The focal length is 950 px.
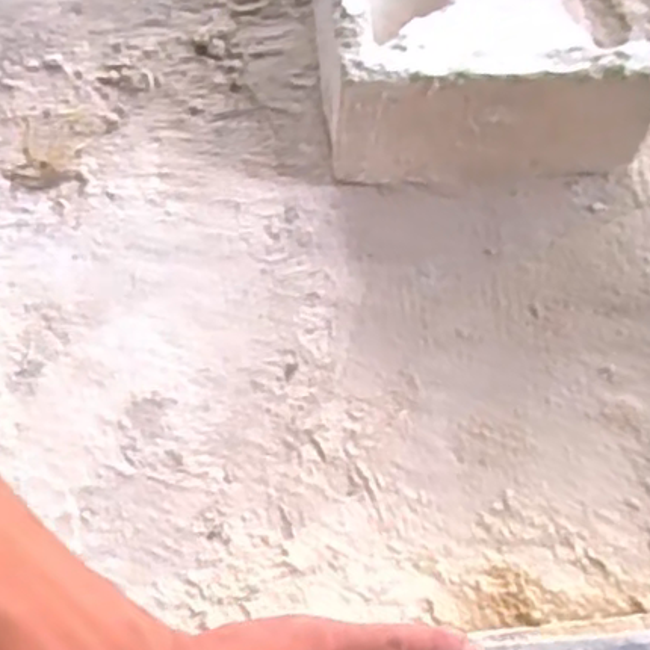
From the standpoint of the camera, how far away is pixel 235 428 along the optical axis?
54.6 cm

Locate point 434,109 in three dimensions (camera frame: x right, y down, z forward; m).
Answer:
(0.065, -0.128, 0.562)

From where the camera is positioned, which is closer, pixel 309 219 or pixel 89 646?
pixel 89 646

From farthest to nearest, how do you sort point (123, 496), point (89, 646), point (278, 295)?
point (278, 295), point (123, 496), point (89, 646)

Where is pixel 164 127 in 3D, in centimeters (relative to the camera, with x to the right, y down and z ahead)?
(-10.7, -13.2, 63.2)

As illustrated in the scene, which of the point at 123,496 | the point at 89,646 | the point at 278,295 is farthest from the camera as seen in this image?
the point at 278,295

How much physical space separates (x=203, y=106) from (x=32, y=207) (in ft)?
0.44

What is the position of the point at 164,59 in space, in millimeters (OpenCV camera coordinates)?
(-112, -185, 658)

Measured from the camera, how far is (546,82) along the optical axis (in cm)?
55.1

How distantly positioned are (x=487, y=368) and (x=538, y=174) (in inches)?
5.75

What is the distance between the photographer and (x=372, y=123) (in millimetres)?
567

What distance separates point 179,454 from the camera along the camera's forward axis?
53.9 cm

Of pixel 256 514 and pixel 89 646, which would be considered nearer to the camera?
pixel 89 646

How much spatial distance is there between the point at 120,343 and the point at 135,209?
9.3 centimetres

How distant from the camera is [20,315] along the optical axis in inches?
22.06

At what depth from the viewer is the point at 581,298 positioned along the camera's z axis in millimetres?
594

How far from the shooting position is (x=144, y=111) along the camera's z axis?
2.088 ft

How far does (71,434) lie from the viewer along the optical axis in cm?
53.5

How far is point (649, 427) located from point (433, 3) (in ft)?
0.94

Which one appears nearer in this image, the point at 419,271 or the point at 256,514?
the point at 256,514

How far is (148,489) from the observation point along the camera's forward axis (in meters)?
0.53

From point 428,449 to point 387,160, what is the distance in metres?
0.18

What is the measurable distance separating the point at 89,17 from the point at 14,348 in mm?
261
